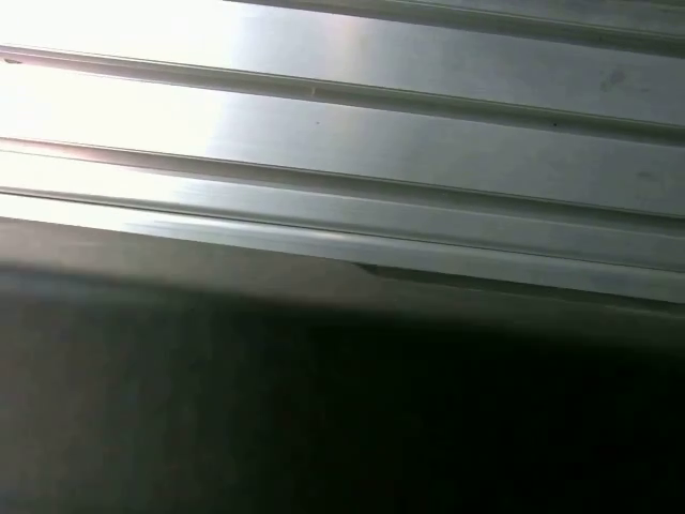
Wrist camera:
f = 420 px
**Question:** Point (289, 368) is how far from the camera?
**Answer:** approx. 17.4 cm

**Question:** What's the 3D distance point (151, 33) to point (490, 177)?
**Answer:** approx. 16.4 cm

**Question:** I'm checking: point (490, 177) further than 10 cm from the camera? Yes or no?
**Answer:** yes

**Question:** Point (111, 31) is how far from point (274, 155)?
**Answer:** approx. 8.8 cm

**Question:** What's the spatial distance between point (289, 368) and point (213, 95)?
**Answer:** approx. 12.6 cm

